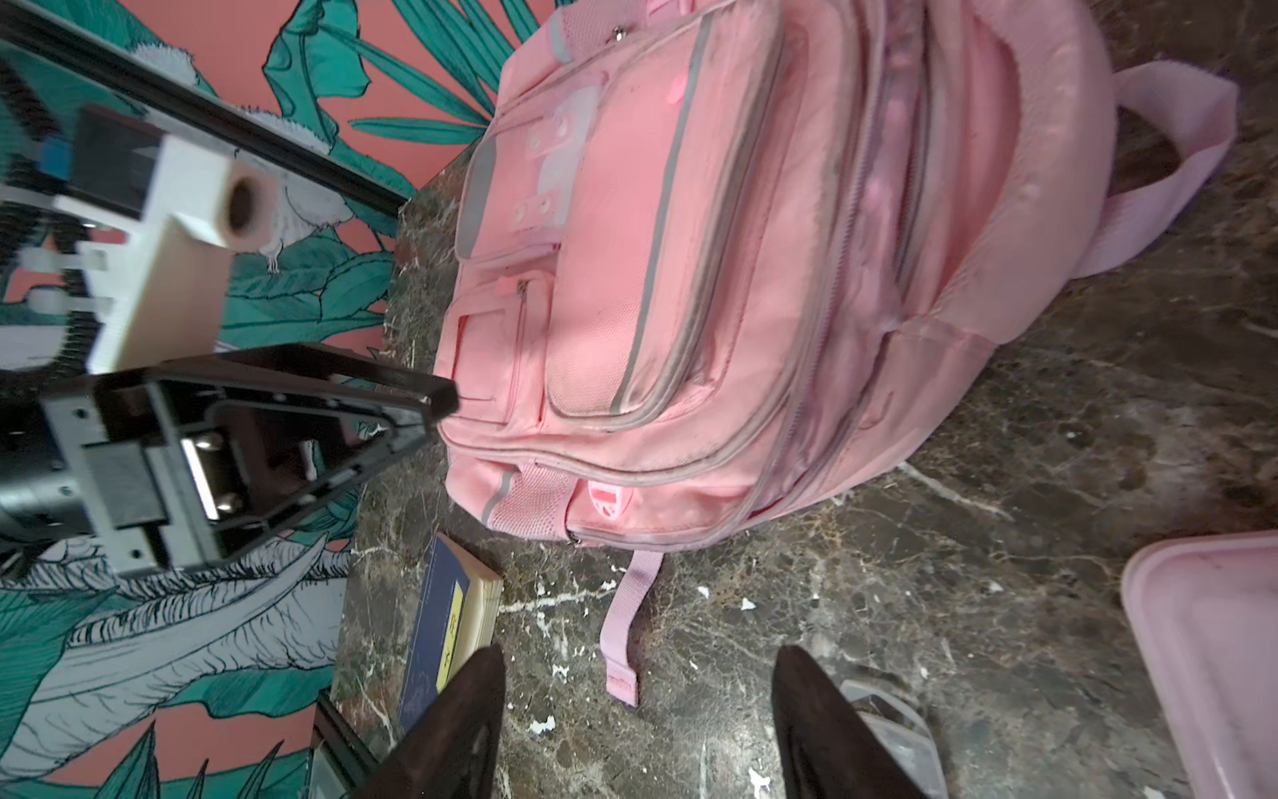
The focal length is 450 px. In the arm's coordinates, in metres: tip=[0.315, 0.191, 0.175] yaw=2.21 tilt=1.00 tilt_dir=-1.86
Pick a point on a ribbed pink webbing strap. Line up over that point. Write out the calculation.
Ribbed pink webbing strap: at (1160, 87)
Going straight down, the gripper lands at: (862, 603)
Gap right in the image ≈ 0.129 m
Gap up in the image ≈ 0.178 m
Image right, in the arm's axes = (cos(yaw), sin(yaw)) = (cos(2.21), sin(2.21)) = (-0.597, 0.803)
Image up, in the arm's axes = (-sin(yaw), cos(yaw)) = (-0.803, -0.597)
Move = gap right × image right + gap up × image up = 0.129 × (-0.597, 0.803) + 0.178 × (-0.803, -0.597) = (-0.220, -0.003) m
New position = tip + move = (0.315, 0.191) + (-0.220, -0.003) = (0.095, 0.188) m
Distance to move = √((-0.220)² + (-0.003)²) = 0.220 m
Lined up before the move (within 0.02 m)? 0.220 ≥ 0.02, so no
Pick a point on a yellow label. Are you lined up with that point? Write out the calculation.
Yellow label: at (454, 614)
Going straight down, the gripper lands at: (862, 603)
Gap right in the image ≈ -0.342 m
Gap up in the image ≈ -0.030 m
Image right, in the arm's axes = (cos(yaw), sin(yaw)) = (cos(2.21), sin(2.21)) = (-0.597, 0.803)
Image up, in the arm's axes = (-sin(yaw), cos(yaw)) = (-0.803, -0.597)
Move = gap right × image right + gap up × image up = -0.342 × (-0.597, 0.803) + (-0.030) × (-0.803, -0.597) = (0.228, -0.257) m
New position = tip + move = (0.315, 0.191) + (0.228, -0.257) = (0.543, -0.066) m
Distance to move = √(0.228² + (-0.257)²) = 0.344 m
Lined up (within 0.02 m)? 0.344 ≥ 0.02, so no
